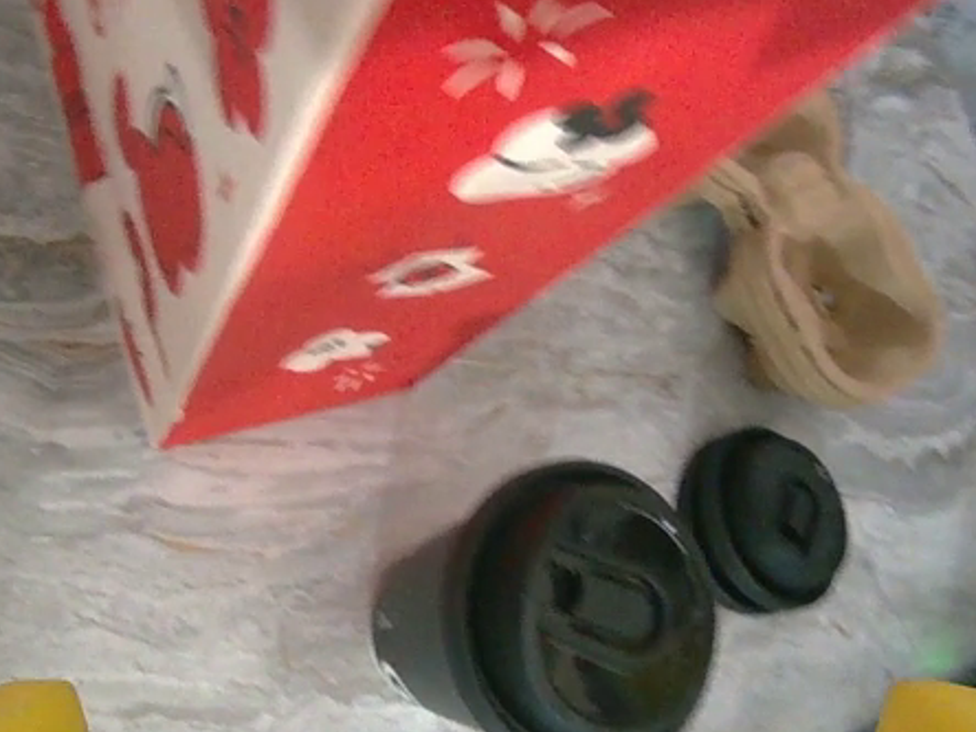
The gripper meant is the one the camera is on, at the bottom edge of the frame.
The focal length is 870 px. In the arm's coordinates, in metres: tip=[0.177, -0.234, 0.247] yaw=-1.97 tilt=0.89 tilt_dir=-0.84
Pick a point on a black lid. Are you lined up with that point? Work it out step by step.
Black lid: pixel (761, 504)
Going straight down, the gripper lands at: (159, 709)
Offset right in the image ≈ 0.243 m
Offset up in the image ≈ 0.087 m
Image right, in the arm's axes = (cos(yaw), sin(yaw)) = (cos(-1.97), sin(-1.97)) = (-0.389, -0.921)
Image up, in the arm's axes = (-sin(yaw), cos(yaw)) = (0.921, -0.389)
Move = offset right × image right + offset up × image up = 0.243 × (-0.389, -0.921) + 0.087 × (0.921, -0.389) = (-0.014, -0.258) m
New position = tip + move = (0.177, -0.234) + (-0.014, -0.258) = (0.163, -0.492) m
Distance to move = √((-0.014)² + (-0.258)²) = 0.258 m
Lined up (within 0.02 m)? 0.258 ≥ 0.02, so no
